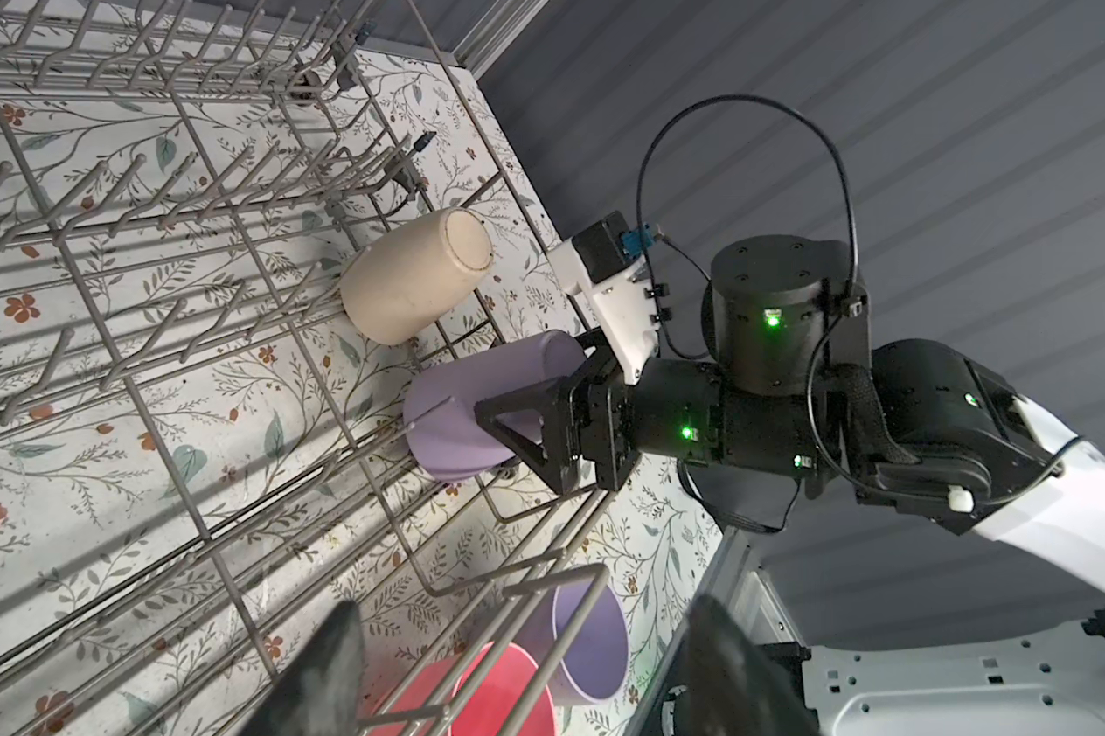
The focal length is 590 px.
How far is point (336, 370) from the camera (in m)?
0.47
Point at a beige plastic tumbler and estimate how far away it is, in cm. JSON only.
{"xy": [415, 270], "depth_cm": 41.6}
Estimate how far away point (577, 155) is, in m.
0.84
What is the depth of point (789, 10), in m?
0.67
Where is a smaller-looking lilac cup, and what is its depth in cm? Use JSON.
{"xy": [590, 675], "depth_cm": 39.8}
